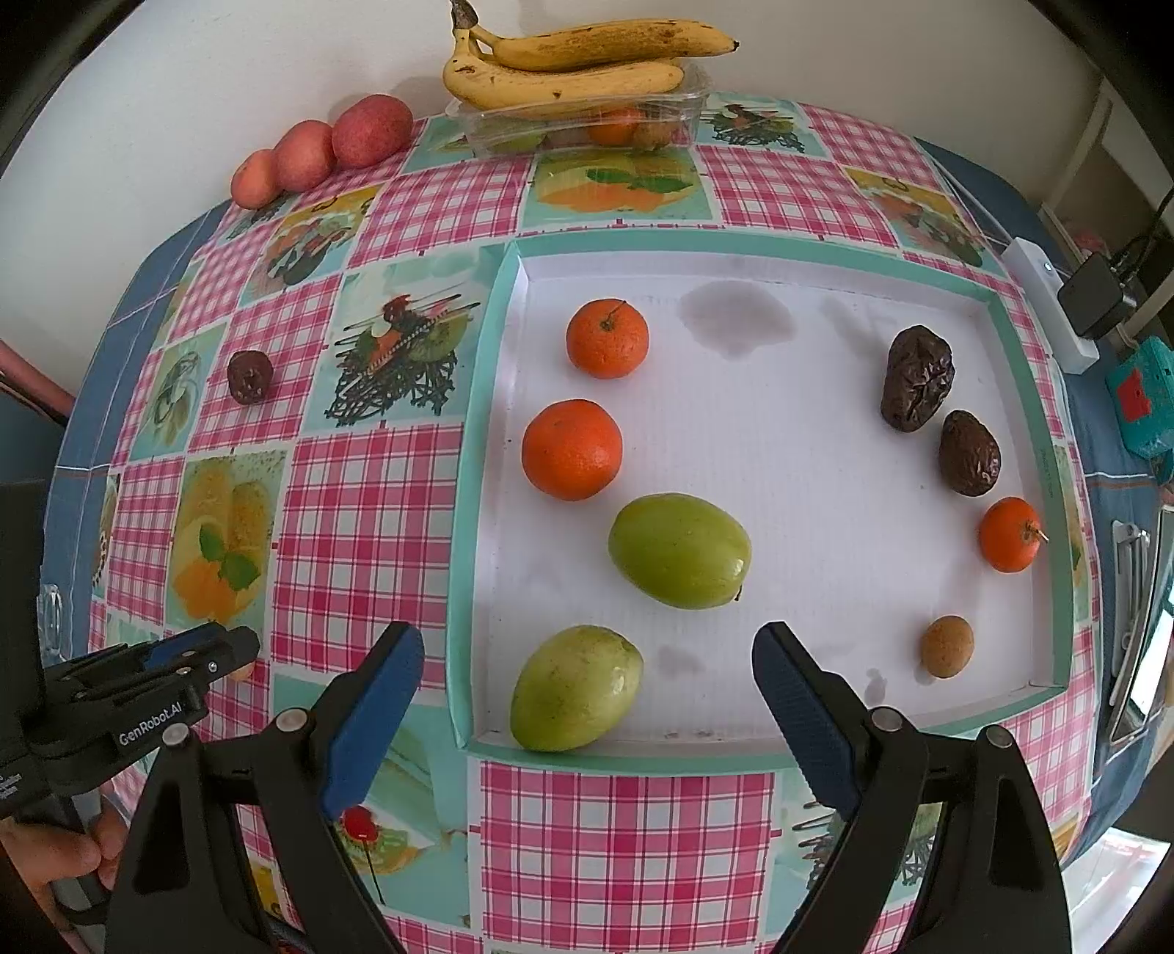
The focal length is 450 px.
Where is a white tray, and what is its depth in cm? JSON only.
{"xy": [866, 551], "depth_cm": 16.6}
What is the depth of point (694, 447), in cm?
18.6
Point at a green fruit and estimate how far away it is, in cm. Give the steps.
Location: (674, 544)
Edge pixels: (612, 525), (745, 573)
Size in the image = √((745 − 612)² + (573 − 525)²) = 141 px
Physical size ≈ 4.8 cm
Distance = focal length × physical size ÷ size in the image = 450 × 4.8 ÷ 141 = 15.3 cm
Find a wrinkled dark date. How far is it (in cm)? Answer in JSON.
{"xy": [919, 376], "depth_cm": 15.8}
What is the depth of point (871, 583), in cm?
16.3
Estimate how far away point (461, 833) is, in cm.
15.3
